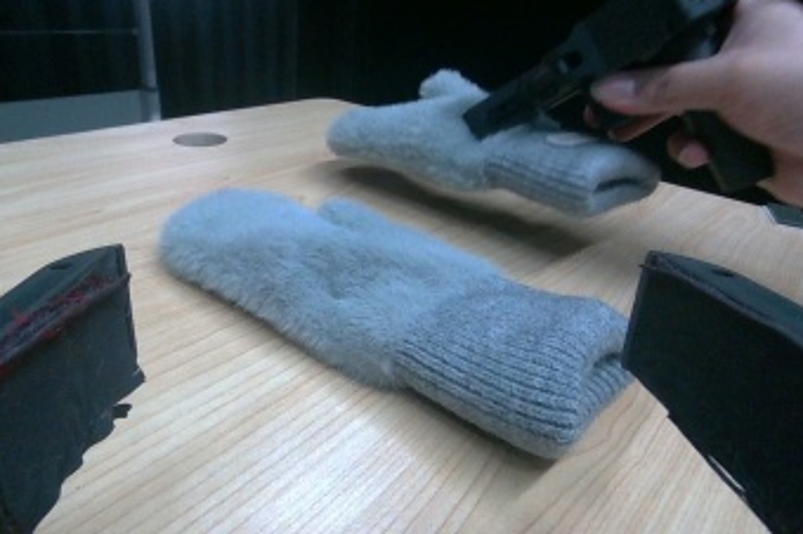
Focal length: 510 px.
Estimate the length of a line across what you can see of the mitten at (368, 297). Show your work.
True size ≈ 21.0 cm
Edges: (170, 217), (613, 396)
Size in the image = √((613 - 170)² + (396 - 217)²) = 478 px
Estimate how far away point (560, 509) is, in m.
0.151
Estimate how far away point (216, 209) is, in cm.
26.7
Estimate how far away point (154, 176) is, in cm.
38.7
